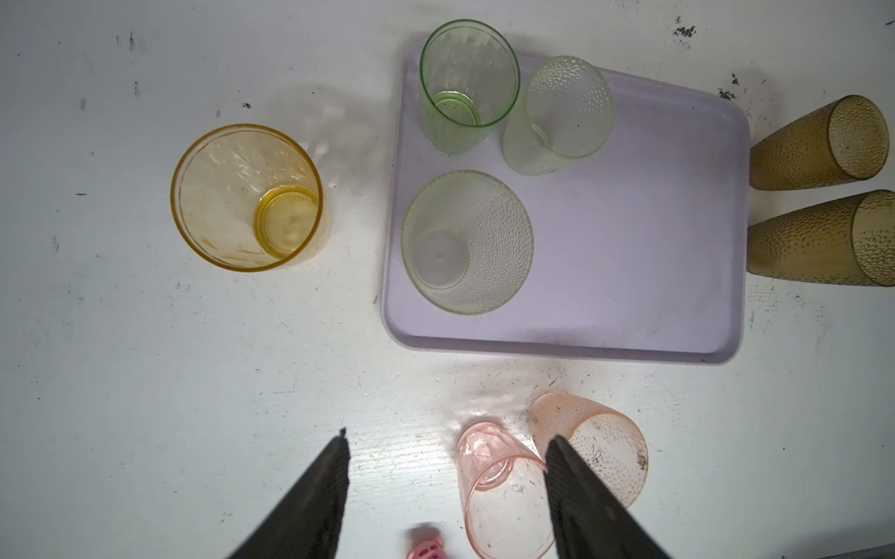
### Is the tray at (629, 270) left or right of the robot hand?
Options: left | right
right

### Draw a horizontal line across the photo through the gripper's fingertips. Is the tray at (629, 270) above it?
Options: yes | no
yes

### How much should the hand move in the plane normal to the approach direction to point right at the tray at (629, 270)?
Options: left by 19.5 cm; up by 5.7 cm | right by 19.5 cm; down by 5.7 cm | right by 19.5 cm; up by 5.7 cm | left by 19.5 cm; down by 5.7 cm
right by 19.5 cm; down by 5.7 cm

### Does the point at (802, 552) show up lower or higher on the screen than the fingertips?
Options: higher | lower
lower

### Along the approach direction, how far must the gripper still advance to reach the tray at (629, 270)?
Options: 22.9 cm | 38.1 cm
22.9 cm

